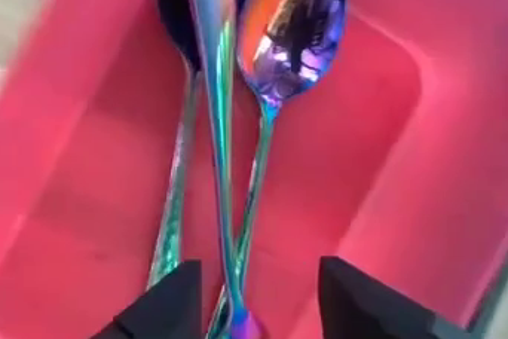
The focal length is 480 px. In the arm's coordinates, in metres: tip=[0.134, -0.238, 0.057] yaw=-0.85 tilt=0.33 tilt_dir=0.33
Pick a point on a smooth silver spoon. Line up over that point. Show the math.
Smooth silver spoon: pixel (294, 8)
Spot straight below the gripper: (226, 242)
Gap right in the image ~ 0.020 m
Gap up in the image ~ 0.076 m
Image right, in the arm's axes = (cos(yaw), sin(yaw)) = (cos(-0.85), sin(-0.85)) = (0.660, -0.751)
Image up, in the arm's axes = (-sin(yaw), cos(yaw)) = (0.751, 0.660)
Move = gap right * image right + gap up * image up = 0.020 * (0.660, -0.751) + 0.076 * (0.751, 0.660) = (0.070, 0.035) m
Target = tip + move = (0.134, -0.238) + (0.070, 0.035) = (0.204, -0.203) m
Length of the move = sqrt(0.070**2 + 0.035**2) = 0.078 m
Lined up already (within 0.02 m)? 0.078 >= 0.02, so no
